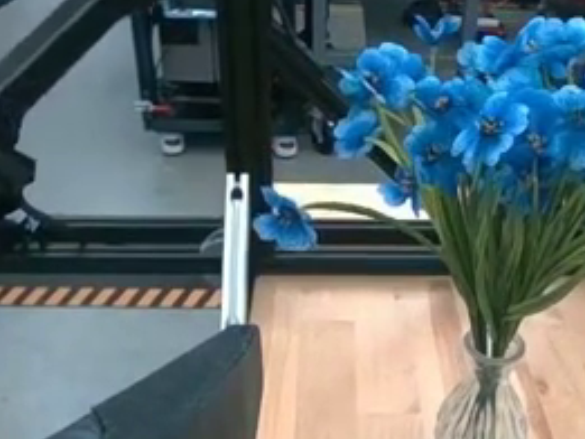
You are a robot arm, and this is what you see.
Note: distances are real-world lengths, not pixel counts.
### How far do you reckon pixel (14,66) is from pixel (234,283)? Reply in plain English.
~27 cm

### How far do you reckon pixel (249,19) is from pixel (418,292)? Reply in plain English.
~28 cm

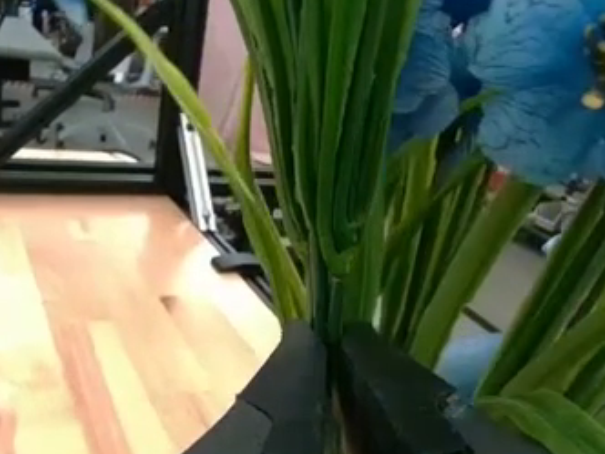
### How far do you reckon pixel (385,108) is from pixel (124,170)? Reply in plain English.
~72 cm

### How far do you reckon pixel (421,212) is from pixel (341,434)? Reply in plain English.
~5 cm

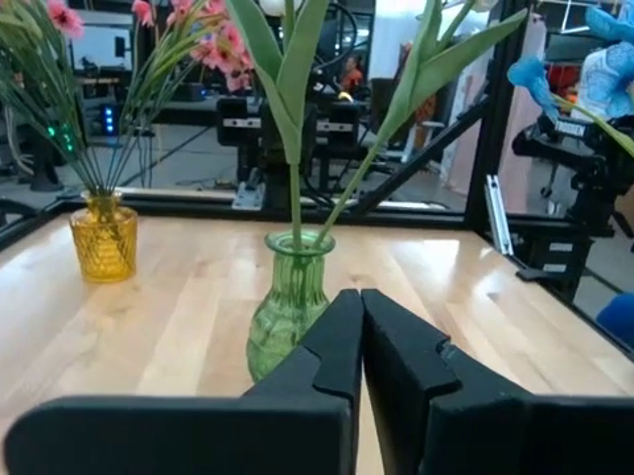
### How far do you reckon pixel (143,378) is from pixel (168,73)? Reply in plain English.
~33 cm

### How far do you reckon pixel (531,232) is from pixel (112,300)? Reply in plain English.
~73 cm

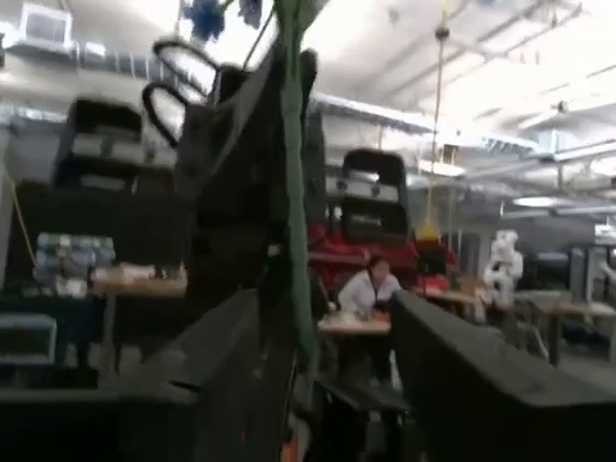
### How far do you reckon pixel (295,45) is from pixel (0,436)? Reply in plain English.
~14 cm

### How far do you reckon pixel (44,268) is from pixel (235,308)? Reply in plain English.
~255 cm

